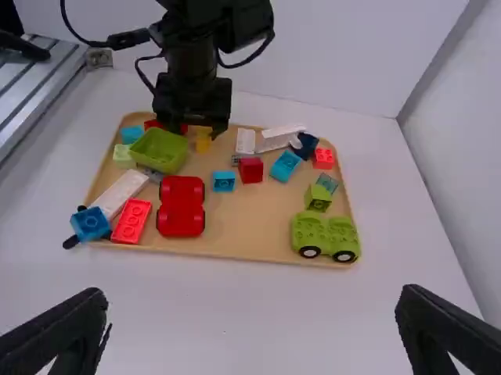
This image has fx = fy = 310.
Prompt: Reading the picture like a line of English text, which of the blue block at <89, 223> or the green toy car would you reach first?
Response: the blue block

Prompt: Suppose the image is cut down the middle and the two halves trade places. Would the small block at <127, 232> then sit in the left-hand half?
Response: no

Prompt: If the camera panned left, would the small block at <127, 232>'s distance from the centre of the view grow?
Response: no

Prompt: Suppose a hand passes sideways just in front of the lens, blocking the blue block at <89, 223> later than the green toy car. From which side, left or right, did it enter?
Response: right

